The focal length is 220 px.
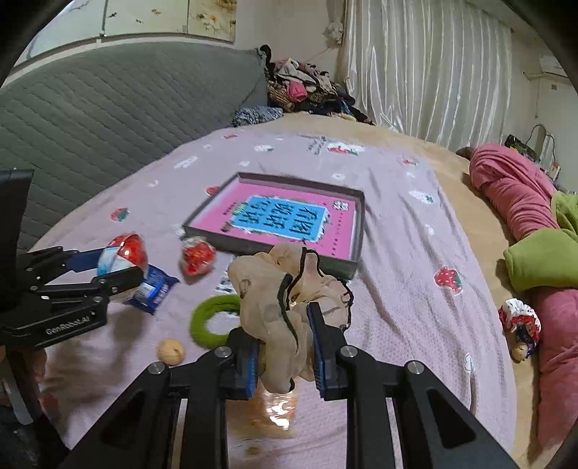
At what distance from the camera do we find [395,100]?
1788 mm

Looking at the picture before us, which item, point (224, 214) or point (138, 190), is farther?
point (138, 190)

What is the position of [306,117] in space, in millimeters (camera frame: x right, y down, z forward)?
(138, -939, 1342)

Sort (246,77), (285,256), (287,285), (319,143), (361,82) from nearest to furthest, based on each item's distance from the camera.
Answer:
(287,285), (285,256), (319,143), (246,77), (361,82)

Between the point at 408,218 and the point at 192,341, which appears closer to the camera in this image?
the point at 192,341

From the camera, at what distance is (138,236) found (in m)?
0.184

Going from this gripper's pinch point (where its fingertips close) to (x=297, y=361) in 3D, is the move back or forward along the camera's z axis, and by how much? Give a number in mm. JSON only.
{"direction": "back", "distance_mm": 42}

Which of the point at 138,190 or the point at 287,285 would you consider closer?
the point at 287,285

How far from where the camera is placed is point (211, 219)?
42.2cm

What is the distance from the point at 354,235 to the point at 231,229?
0.226 m

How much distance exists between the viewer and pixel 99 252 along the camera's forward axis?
16.7cm

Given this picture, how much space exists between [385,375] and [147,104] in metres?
1.039

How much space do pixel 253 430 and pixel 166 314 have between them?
184 mm

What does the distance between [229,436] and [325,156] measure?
740 mm

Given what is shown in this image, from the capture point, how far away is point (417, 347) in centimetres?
22.3

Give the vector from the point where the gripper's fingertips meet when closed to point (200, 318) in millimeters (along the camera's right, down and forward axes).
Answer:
(-102, 41, 108)

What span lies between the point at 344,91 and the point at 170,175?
7.376ft

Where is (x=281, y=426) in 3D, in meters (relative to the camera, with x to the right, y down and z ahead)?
(-0.005, 0.160, 0.157)

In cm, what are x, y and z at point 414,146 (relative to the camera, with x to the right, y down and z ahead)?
(72.5, -60.5, 101.0)

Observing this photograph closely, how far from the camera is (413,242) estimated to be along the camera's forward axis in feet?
1.245

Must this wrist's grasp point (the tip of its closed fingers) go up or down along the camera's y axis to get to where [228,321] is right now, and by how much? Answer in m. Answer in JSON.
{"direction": "down", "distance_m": 0.048}

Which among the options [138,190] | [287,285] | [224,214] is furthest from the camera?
[138,190]

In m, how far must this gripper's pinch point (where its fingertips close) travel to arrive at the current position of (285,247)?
0.040

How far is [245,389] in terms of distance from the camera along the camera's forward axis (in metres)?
0.062

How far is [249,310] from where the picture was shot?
3.67 inches

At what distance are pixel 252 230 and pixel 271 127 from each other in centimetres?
90.2

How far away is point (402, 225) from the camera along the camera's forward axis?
1.370ft
